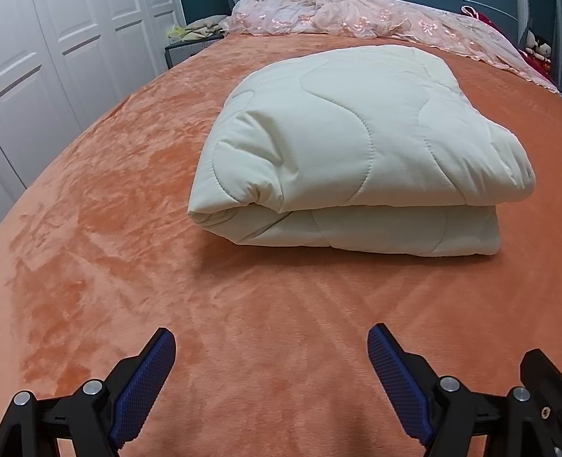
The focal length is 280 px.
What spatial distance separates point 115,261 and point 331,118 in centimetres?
21.4

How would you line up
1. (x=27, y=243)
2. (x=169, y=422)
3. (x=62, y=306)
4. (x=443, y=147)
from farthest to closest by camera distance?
(x=27, y=243), (x=62, y=306), (x=443, y=147), (x=169, y=422)

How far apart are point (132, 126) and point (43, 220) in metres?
0.237

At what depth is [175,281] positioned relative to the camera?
207 millimetres

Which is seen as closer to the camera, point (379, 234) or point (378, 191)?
point (378, 191)

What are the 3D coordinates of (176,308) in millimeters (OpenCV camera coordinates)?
(-76, 57, 189)

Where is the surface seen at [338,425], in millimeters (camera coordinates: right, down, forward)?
(34, 110, 127)

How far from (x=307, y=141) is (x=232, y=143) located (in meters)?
0.051

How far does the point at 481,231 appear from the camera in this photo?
18.7 centimetres

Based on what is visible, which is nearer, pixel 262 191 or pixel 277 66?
pixel 262 191

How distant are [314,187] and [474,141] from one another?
0.408 ft

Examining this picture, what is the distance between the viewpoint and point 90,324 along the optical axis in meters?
0.175

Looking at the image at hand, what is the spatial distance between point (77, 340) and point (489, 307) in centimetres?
32.1

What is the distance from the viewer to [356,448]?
0.380 feet

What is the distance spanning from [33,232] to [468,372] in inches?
18.92

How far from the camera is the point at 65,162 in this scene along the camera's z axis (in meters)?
0.386

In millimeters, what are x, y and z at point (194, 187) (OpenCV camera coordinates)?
(-59, -29, 185)

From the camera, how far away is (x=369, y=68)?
0.710 feet

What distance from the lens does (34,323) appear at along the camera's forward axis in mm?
171

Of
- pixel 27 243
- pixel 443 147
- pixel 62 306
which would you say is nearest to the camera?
pixel 443 147

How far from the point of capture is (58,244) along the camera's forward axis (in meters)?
0.244

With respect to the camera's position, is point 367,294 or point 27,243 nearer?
point 367,294

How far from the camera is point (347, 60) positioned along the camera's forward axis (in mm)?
236
